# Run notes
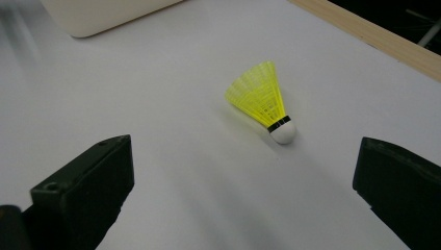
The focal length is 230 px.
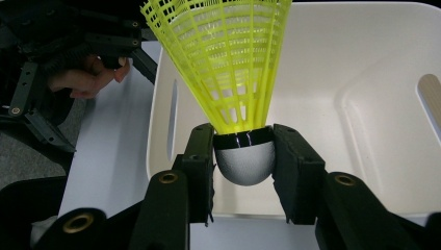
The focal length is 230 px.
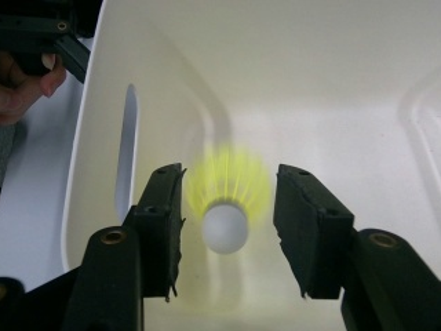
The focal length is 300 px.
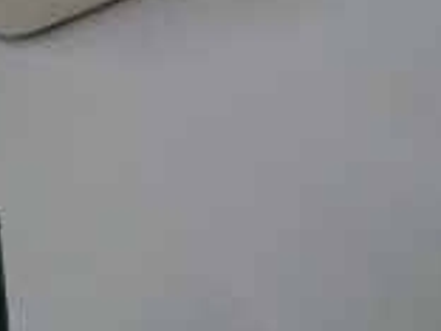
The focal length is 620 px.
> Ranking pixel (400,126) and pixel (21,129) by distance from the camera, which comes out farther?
Pixel (21,129) is farther.
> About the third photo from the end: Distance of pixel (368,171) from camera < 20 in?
Yes
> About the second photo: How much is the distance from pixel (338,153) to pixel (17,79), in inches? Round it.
Around 14 in, point to point.
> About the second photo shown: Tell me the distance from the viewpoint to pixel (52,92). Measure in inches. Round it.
9 in, roughly.
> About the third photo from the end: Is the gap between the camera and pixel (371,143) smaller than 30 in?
Yes
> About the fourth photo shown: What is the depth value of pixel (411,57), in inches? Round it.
Looks like 12 in.
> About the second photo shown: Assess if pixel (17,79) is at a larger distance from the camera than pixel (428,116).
No
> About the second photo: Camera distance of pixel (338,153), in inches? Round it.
It's about 12 in away.
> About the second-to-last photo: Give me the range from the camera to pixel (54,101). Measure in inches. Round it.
12 in from the camera.
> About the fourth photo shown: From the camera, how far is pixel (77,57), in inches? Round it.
Pixel (77,57) sits about 14 in away.
